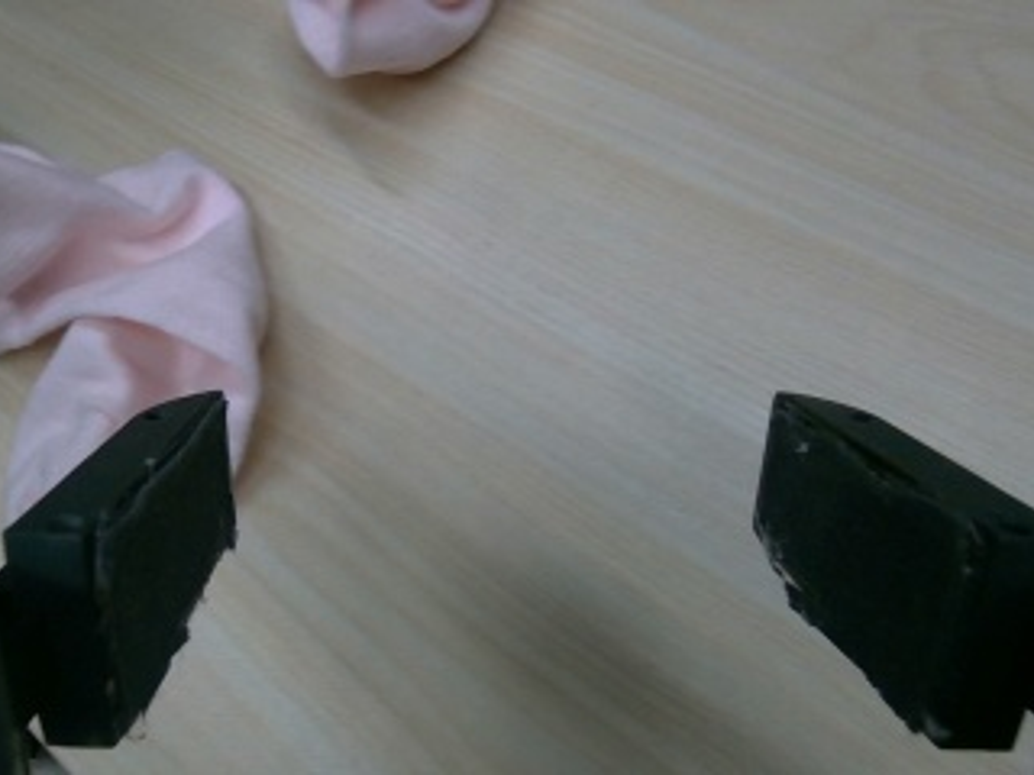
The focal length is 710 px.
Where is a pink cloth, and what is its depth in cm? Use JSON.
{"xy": [366, 37], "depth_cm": 17.1}
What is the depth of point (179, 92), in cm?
21.3
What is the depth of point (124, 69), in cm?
22.2
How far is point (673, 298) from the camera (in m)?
0.162
